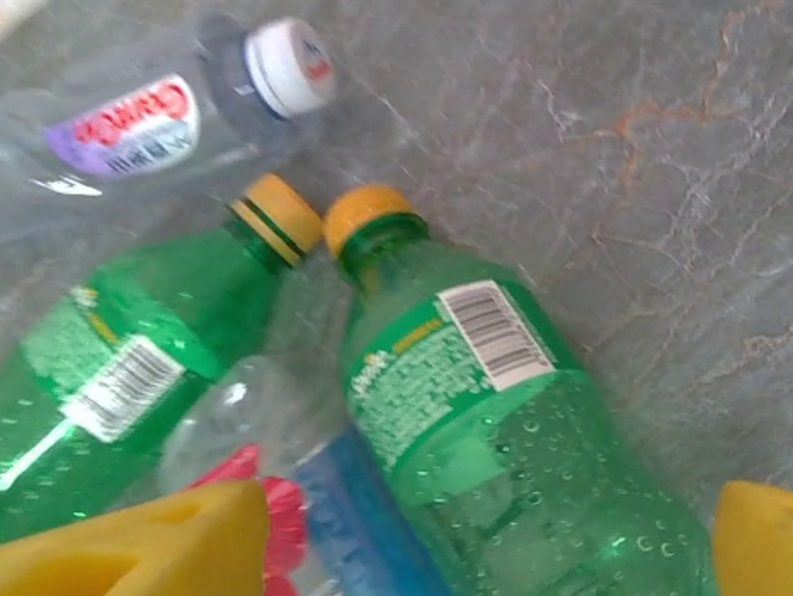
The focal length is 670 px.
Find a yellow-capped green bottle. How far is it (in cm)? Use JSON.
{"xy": [501, 440], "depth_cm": 15.1}
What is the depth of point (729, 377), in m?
0.19
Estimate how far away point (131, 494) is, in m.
0.24
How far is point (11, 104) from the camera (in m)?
0.25
